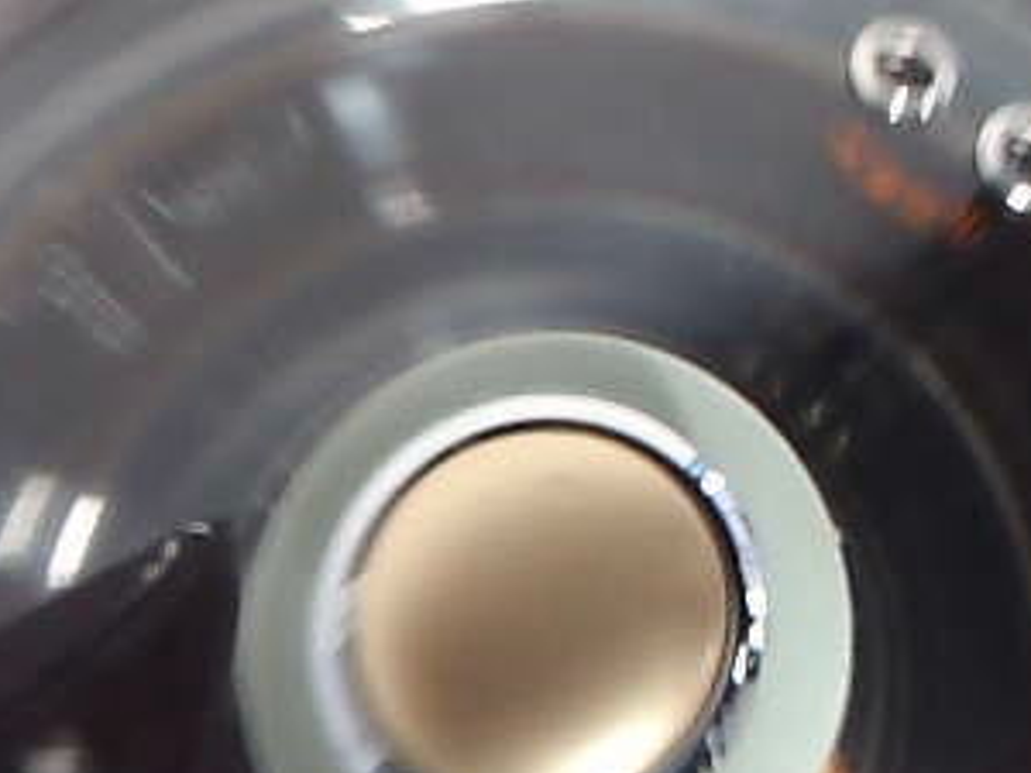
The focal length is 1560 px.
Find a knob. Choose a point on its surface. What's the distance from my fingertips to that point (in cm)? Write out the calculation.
Where the fingertips would meet: at (722, 560), depth ≈ 13.3 cm
Knob: at (544, 623), depth ≈ 16.2 cm
Ahead = object depth − fingertip depth = 16.2 − 13.3 = 2.9 cm
Right of the fingertips ≈ -1.9 cm
Down from the fingertips ≈ 1.2 cm
Total distance = √(ahead² + right² + down²) = √(2.9² + (-1.9)² + 1.2²) = 3.7 cm
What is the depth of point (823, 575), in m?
0.178
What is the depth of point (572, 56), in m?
0.254
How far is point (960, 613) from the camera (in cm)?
27.2
